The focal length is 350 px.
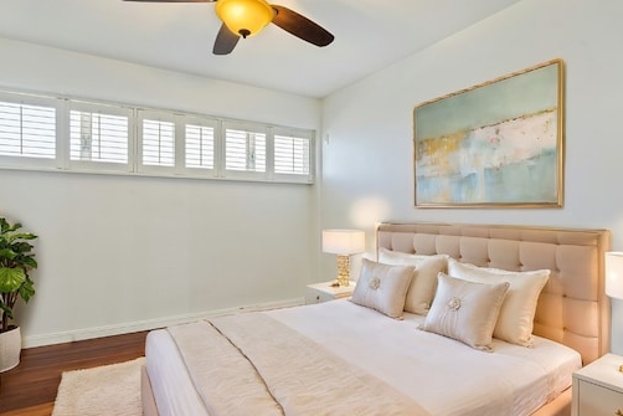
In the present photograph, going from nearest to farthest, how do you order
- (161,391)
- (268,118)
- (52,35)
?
(161,391)
(52,35)
(268,118)

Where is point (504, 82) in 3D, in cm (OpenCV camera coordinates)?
(141, -91, 261)

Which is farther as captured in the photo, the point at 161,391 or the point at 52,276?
the point at 52,276

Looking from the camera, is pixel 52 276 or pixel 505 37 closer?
pixel 505 37

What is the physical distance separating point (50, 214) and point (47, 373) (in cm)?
144

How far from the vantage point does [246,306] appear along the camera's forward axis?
171 inches

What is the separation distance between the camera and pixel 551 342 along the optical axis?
2.14m

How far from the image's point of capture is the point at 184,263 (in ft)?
13.0

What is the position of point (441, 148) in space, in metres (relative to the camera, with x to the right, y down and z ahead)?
(1.11, -0.51, 3.06)

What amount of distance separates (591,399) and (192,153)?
387 centimetres

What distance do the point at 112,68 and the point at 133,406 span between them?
3063 millimetres

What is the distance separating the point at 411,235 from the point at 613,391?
5.73ft

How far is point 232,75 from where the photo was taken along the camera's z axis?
390cm

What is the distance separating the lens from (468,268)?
8.03 feet

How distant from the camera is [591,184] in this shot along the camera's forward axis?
2189 mm

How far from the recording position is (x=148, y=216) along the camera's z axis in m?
3.79

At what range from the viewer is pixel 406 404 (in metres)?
1.36

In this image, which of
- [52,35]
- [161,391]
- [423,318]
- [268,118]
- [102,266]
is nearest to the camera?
[161,391]

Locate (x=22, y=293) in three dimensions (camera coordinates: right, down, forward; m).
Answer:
(-2.40, 0.71, 2.88)

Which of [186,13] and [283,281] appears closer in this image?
[186,13]

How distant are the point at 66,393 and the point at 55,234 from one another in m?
1.56

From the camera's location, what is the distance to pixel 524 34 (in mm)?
2515

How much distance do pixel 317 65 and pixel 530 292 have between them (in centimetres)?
277
